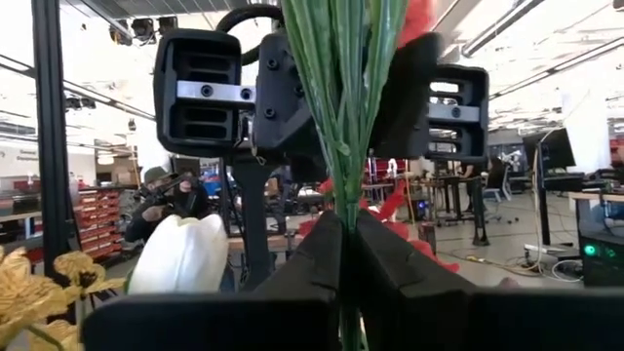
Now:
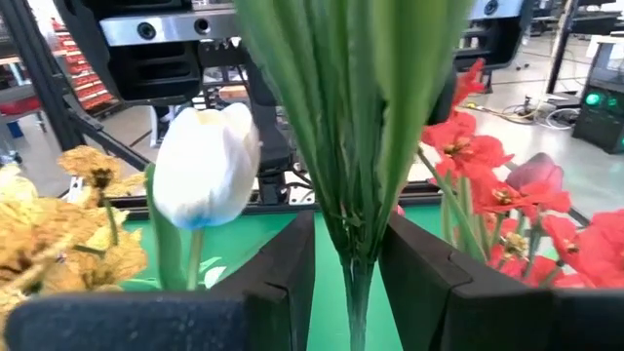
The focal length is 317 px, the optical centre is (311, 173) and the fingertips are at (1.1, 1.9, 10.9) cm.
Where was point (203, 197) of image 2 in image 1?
[172, 277]
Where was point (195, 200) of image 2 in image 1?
[165, 278]
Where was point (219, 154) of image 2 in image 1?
[189, 245]
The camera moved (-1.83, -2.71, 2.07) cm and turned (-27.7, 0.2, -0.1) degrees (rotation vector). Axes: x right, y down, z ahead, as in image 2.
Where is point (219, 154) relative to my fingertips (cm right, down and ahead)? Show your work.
Match in image 1: (189, 245)
Lens distortion: small
Without the rotation = (189, 245) rotated by (27.7, -0.2, 0.1) degrees = (187, 88)
Parallax in y = 88 - 154 = -66 px
Pixels from centre = 88 - 173 = -85 px
Depth = (focal length · move down - pixels from centre · move ahead) / parallax = (317 · (-2.71) - (-85) · 2.07) / (-66) = (-859.07 - (-175.95)) / (-66) = -683.12 / (-66) = 10.4 cm
Right of the camera = (x - centre x) · depth / focal length = (219 - 311) · 10.4 / 317 = -3.0 cm
Down from the camera = (y - centre y) · depth / focal length = (154 - 173) · 10.4 / 317 = -0.6 cm
From the fingertips = (right, down, depth) - fingertips = (-3.0, -0.6, 10.4) - (1.1, 1.9, 10.9) = (-4.1, -2.5, -0.5) cm
Would the fingertips close on that exact spot? no
